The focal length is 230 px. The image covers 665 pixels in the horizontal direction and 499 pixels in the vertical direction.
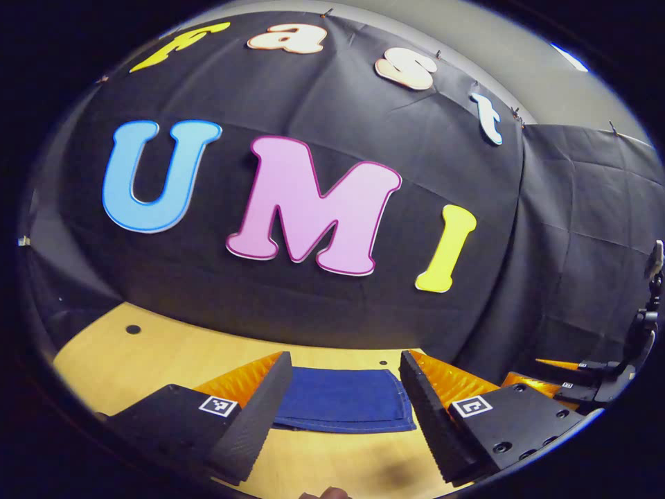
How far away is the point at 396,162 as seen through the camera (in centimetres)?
46.4

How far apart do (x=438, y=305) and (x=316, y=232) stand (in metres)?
0.460

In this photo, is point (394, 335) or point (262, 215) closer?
point (262, 215)

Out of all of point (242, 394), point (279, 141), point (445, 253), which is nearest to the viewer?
point (242, 394)

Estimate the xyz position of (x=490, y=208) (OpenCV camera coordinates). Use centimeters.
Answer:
(49.2, -14.8, 55.6)

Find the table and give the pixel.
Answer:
(167, 353)

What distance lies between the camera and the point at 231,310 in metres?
0.536

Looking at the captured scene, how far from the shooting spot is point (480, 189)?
535 millimetres

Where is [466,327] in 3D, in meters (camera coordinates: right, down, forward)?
(0.493, 0.329, 0.666)

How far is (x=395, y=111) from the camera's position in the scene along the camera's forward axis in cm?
44.3

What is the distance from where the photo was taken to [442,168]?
0.494 metres

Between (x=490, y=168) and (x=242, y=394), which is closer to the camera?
(x=242, y=394)

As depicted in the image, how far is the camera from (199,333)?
21.38 inches

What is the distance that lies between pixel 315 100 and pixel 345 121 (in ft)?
0.316

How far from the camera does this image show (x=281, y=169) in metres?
0.426

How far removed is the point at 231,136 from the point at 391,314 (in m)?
0.668

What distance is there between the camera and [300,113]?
40.1 centimetres

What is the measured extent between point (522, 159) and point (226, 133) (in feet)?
3.366
